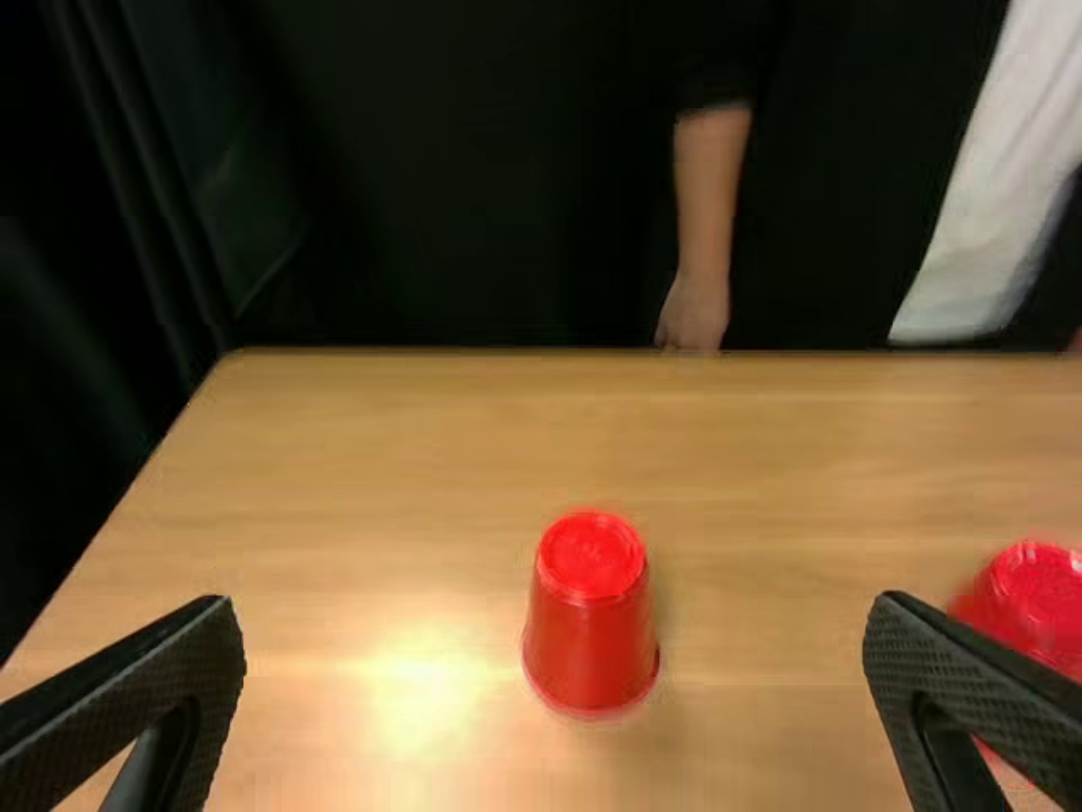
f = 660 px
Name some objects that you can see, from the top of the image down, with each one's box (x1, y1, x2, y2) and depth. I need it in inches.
red plastic cup: [522, 513, 659, 717], 14.7 in
red plastic cup: [950, 541, 1082, 682], 14.0 in

